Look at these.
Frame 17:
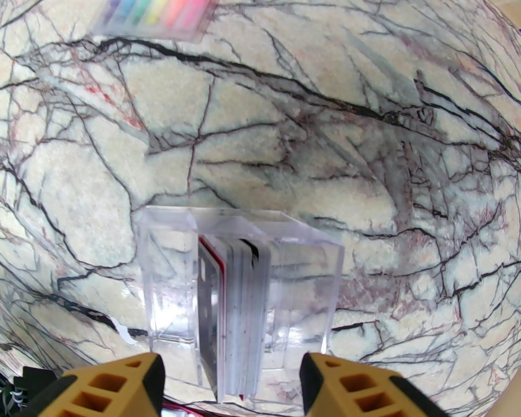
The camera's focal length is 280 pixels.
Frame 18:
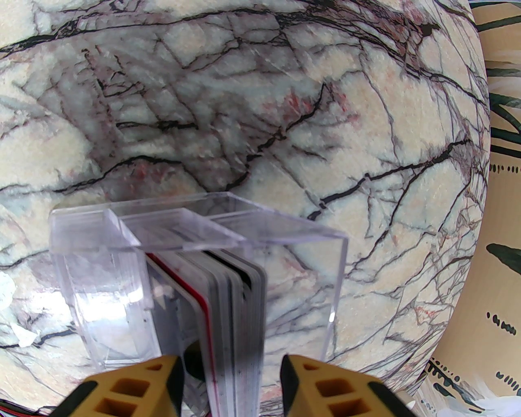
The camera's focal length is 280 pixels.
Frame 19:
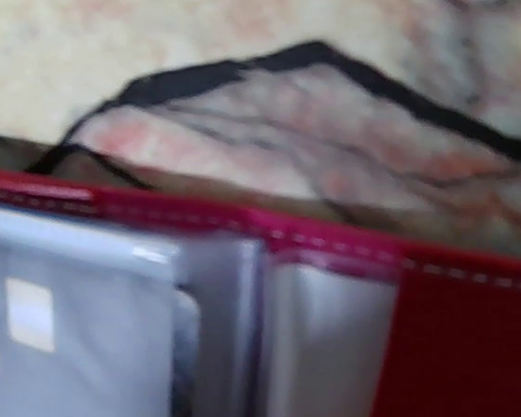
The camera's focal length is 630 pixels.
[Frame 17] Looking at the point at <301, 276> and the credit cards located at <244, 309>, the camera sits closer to the credit cards located at <244, 309>.
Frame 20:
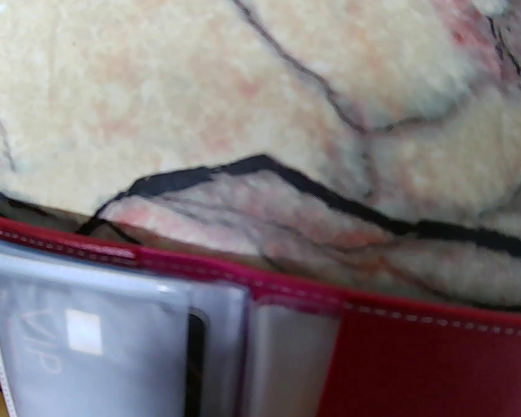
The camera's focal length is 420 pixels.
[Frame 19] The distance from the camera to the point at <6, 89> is 9.2 centimeters.
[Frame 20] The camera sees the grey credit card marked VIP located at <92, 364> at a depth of 8.5 centimeters.
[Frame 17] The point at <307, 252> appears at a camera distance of 17.3 centimeters.
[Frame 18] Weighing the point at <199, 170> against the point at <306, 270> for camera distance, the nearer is the point at <199, 170>.
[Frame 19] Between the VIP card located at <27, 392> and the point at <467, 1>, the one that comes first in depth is the point at <467, 1>.
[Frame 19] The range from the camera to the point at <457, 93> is 7.2 centimeters.
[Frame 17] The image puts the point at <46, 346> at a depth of 22.2 centimeters.
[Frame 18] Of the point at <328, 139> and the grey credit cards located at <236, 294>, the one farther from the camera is the point at <328, 139>.
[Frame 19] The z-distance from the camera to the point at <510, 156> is 7.2 centimeters.
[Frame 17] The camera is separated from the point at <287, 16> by 15.2 centimeters.
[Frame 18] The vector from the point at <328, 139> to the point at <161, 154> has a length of 9.2 centimeters.
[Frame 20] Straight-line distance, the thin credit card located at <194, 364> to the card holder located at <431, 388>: 5.0 centimeters.
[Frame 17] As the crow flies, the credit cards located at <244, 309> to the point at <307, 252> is 7.7 centimeters.
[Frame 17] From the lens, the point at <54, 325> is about 21.4 centimeters away.
